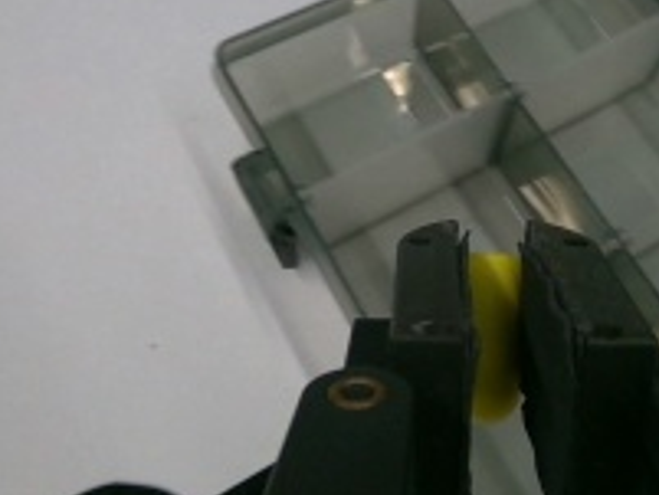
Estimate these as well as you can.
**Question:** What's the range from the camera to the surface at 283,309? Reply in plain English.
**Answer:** The picture puts the surface at 283,309 at a depth of 211mm.

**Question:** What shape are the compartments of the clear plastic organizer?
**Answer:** The compartments are rectangular.

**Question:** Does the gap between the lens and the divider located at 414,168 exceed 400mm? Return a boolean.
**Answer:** false

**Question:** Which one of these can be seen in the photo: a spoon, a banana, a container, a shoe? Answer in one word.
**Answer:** Container

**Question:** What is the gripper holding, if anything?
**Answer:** A yellow object

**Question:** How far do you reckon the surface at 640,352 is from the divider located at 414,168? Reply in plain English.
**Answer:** A straight line from the surface at 640,352 to the divider located at 414,168 would be 138mm long.

